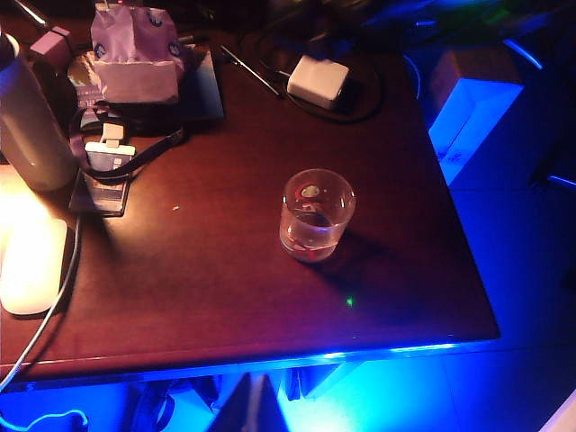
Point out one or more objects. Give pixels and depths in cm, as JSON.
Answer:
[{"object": "tissue pack", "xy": [135, 49], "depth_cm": 51.7}, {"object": "mouse", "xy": [31, 265], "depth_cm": 44.4}, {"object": "white adapter", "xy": [319, 77], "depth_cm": 62.8}]

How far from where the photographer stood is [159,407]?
107.0 cm

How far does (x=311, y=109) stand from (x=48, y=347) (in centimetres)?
46.1

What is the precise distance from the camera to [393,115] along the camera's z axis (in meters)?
0.649

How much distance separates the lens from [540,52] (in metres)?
2.122

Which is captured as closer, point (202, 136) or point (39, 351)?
point (39, 351)

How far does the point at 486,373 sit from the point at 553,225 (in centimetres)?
68.6

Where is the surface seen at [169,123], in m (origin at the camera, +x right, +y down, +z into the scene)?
(-0.178, -0.131, 0.577)

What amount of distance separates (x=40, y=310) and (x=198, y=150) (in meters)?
0.269

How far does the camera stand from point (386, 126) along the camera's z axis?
0.635 metres

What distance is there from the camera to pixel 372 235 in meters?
0.531

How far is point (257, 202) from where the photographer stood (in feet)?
1.764

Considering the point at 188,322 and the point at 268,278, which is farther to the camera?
the point at 268,278

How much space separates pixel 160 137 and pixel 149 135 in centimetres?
1.5

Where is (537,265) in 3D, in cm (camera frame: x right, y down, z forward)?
(87.4, 17.7, 148.3)

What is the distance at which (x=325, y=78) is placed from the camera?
2.064 feet

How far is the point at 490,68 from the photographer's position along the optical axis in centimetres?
69.3

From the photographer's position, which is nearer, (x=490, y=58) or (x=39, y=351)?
(x=39, y=351)
